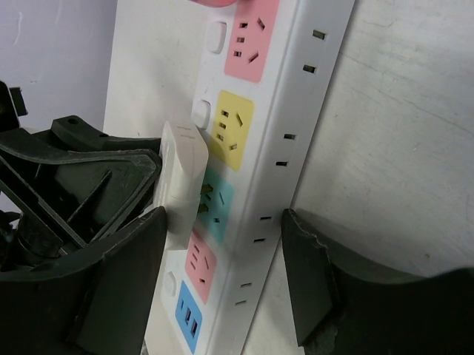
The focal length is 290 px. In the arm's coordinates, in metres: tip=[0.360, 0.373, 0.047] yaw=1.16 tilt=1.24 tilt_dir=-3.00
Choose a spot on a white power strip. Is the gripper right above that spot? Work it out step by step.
White power strip: pixel (255, 120)
Where the gripper would land: (224, 214)
Error right in the image: about 0.030 m
Error up in the image: about 0.042 m
Image right, in the arm's axes = (cos(yaw), sin(yaw)) = (cos(1.16), sin(1.16)) = (0.399, 0.917)
Image up, in the arm's axes = (-sin(yaw), cos(yaw)) = (-0.917, 0.399)
Move = error right * image right + error up * image up = 0.030 * (0.399, 0.917) + 0.042 * (-0.917, 0.399) = (-0.027, 0.044) m
Goal = tip + move = (0.360, 0.373) + (-0.027, 0.044) = (0.333, 0.417) m
Length of the move = sqrt((-0.027)^2 + 0.044^2) = 0.052 m
Lined up (within 0.02 m)? 0.052 >= 0.02, so no
